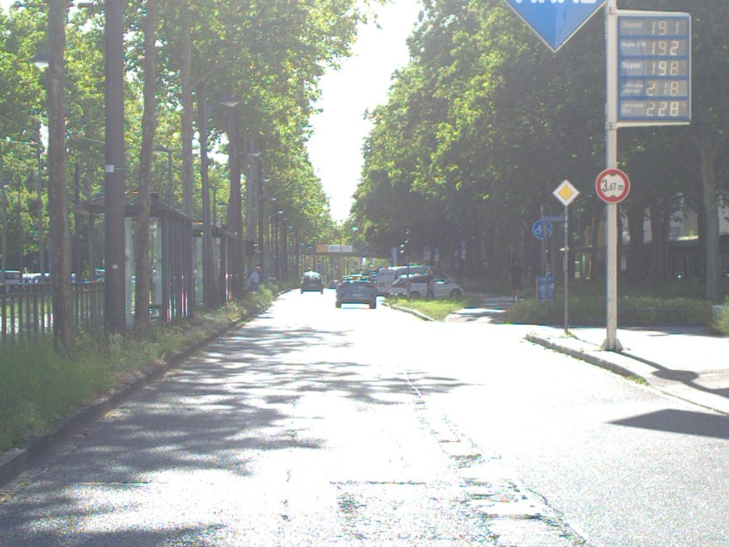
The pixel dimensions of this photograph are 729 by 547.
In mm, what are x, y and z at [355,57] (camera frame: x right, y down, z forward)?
(-270, -6453, 63364)

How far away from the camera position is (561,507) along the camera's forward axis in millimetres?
13683

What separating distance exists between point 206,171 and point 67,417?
33240mm

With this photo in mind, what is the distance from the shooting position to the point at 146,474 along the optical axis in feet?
50.3

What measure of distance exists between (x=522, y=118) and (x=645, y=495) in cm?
6215

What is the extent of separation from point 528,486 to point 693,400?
36.8 ft

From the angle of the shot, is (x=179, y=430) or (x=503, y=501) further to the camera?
(x=179, y=430)

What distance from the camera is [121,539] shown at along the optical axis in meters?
11.7

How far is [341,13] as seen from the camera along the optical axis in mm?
54629

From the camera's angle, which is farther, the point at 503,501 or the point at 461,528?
the point at 503,501

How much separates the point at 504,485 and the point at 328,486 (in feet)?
4.45

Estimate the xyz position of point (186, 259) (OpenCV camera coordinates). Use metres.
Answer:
(-3.54, -0.28, 41.74)

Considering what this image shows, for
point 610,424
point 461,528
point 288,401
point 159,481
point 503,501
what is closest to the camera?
point 461,528

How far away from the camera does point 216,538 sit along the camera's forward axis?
11857 mm

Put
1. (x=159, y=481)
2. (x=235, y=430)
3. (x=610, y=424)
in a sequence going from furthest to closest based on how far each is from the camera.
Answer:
(x=610, y=424)
(x=235, y=430)
(x=159, y=481)

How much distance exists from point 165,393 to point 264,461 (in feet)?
28.2

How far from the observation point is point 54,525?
12275 millimetres

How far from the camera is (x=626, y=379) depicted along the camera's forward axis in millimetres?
29830

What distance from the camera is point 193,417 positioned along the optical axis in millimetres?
21083

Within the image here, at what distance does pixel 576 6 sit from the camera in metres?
36.7

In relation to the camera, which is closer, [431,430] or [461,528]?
[461,528]

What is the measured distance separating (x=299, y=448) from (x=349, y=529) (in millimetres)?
5697

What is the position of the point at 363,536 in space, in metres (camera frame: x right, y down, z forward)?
(-0.01, 1.50, 12.01)
